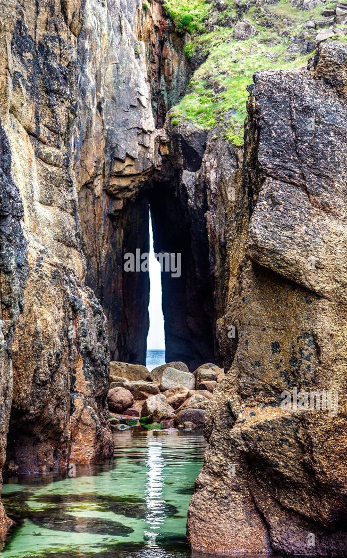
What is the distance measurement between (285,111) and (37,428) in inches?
276

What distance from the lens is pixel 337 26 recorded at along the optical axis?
109 ft

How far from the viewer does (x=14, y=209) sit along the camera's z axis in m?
8.24

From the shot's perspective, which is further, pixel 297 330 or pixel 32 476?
pixel 32 476

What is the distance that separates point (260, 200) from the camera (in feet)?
20.8

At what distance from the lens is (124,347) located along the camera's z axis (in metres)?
33.3

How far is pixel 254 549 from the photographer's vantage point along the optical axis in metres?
6.08

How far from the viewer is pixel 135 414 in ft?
68.6

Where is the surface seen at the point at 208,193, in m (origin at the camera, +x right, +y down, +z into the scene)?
(1.46, -3.58, 28.06)

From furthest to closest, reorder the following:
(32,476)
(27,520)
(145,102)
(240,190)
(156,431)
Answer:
1. (145,102)
2. (156,431)
3. (32,476)
4. (240,190)
5. (27,520)

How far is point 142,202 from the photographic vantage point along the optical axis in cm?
3455

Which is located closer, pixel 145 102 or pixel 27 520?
pixel 27 520

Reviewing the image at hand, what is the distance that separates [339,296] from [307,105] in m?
1.94

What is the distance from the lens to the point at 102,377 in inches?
544

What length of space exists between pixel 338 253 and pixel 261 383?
4.64 feet

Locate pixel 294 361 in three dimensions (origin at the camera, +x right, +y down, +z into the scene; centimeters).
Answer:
(111, 76, 621)

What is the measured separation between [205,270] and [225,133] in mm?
6824

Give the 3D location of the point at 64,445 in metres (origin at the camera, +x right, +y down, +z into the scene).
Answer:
(-1.95, 2.97, 11.86)

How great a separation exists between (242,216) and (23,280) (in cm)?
291

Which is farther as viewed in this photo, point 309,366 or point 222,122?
point 222,122

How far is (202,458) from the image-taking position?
13.6m

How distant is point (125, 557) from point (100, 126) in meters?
21.3

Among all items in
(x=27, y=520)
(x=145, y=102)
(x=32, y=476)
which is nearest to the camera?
(x=27, y=520)
